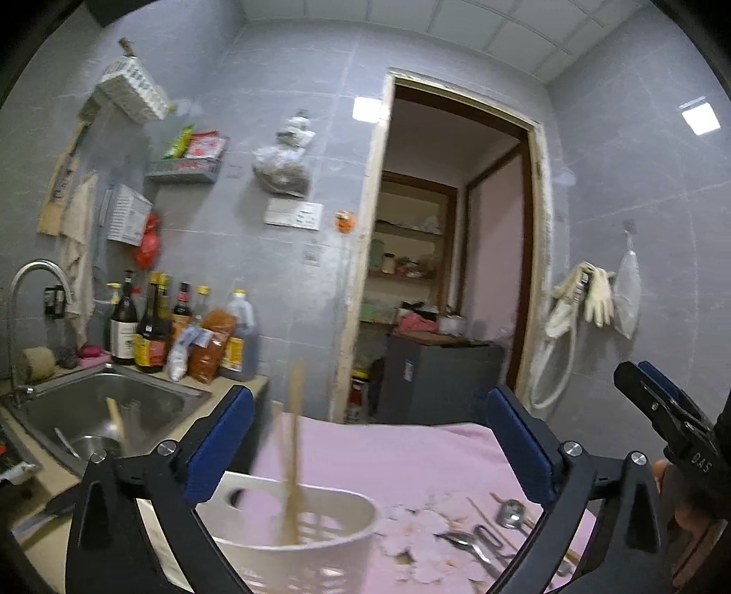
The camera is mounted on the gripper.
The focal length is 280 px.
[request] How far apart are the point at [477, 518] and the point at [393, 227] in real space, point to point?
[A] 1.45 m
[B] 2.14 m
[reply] B
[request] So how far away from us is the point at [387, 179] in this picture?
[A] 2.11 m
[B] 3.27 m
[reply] A
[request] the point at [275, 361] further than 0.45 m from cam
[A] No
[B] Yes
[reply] B
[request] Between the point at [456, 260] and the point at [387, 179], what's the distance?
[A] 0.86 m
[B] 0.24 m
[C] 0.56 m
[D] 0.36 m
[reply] A
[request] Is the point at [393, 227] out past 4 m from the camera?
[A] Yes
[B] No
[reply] B
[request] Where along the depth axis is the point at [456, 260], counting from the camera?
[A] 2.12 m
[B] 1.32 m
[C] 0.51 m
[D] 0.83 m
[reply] A
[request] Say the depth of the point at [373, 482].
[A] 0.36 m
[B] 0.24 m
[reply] A
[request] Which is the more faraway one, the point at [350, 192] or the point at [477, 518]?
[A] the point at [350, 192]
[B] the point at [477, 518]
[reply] A
